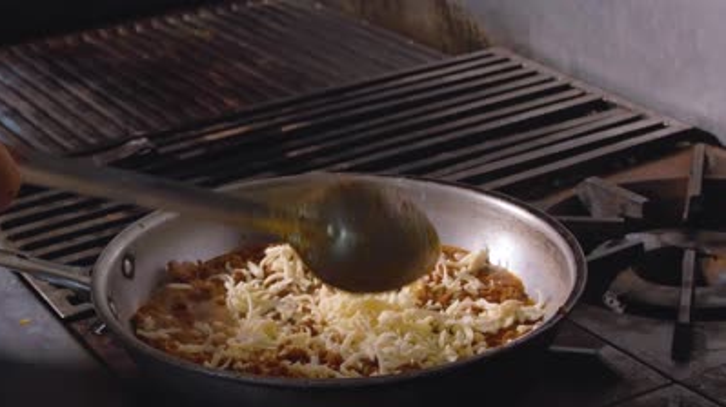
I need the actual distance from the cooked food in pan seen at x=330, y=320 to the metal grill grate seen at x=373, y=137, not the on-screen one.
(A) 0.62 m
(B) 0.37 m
B

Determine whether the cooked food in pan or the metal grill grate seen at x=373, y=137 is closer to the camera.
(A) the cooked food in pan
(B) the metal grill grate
A

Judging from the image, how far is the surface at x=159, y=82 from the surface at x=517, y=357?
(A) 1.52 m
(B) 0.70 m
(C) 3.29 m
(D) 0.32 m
B

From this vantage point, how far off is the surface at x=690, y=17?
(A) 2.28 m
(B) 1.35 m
B

